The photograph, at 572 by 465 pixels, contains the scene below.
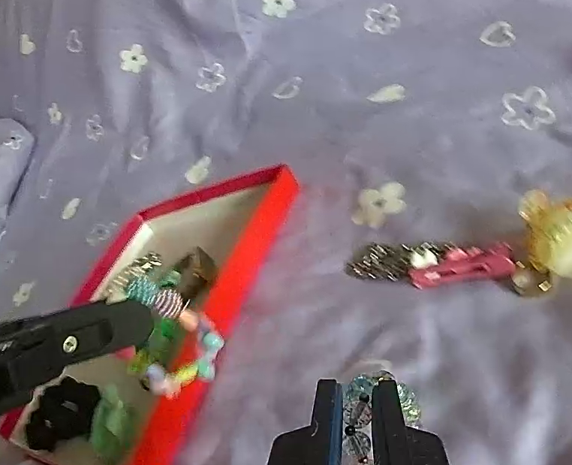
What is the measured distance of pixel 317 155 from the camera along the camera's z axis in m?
0.419

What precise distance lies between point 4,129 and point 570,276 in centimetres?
97.1

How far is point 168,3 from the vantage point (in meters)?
0.586

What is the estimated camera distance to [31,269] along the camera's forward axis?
587 millimetres

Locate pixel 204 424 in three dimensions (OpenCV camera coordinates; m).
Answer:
(-0.049, 0.109, 0.247)

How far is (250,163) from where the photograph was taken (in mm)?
484

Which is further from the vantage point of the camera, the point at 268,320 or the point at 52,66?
the point at 52,66

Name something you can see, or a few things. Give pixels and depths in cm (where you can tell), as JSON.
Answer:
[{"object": "pale blue crystal bracelet", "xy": [362, 439]}, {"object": "box", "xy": [222, 277], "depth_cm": 30.1}]

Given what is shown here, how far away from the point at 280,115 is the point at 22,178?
61.1cm

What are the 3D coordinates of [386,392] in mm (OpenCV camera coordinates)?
(24, 39, 106)

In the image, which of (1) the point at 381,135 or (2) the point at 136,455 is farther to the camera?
(1) the point at 381,135

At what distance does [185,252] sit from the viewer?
1.380 feet

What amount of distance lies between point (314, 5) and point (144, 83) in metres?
0.274

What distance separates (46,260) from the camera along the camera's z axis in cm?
57.8

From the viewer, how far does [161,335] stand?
19.4 cm

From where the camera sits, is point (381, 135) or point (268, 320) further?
point (381, 135)

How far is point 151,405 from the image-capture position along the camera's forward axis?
28.2cm

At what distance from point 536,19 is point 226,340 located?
1.422 feet
